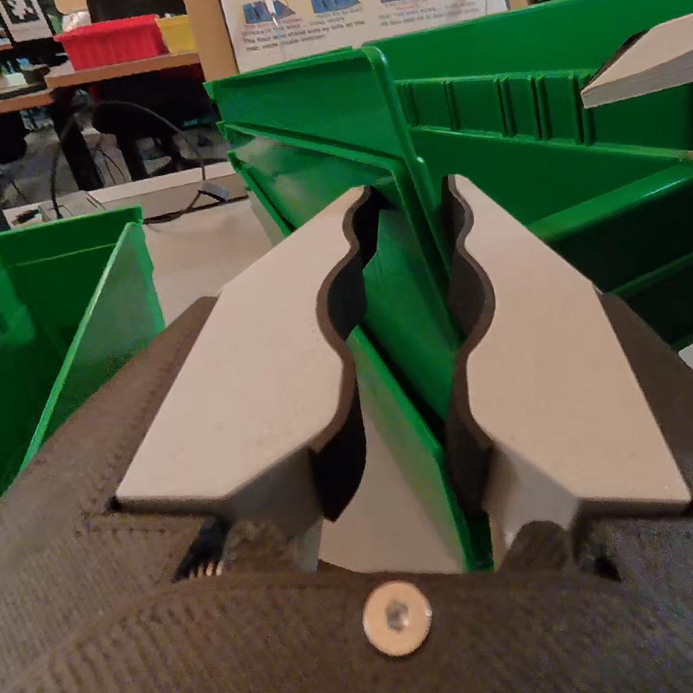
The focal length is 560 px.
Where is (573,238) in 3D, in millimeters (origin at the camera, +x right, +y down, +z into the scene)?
(60, -29, 138)

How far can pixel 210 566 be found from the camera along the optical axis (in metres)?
0.07

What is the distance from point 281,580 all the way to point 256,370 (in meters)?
0.03

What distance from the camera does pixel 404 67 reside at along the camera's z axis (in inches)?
10.83

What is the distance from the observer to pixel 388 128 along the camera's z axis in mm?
120

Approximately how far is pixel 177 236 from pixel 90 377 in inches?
14.32

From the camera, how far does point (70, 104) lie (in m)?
1.81

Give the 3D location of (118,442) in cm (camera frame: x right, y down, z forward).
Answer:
(-2.8, 1.1, 7.7)

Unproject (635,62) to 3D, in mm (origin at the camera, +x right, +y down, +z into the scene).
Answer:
(79, -78, 133)

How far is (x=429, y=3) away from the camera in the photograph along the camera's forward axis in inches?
19.52

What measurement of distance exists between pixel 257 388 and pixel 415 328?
87mm

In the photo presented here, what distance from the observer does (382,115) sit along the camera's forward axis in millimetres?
119

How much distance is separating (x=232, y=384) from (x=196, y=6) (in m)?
0.53

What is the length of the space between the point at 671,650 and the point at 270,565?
3.8cm

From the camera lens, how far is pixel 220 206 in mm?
667

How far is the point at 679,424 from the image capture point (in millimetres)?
72

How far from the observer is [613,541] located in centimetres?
6.3
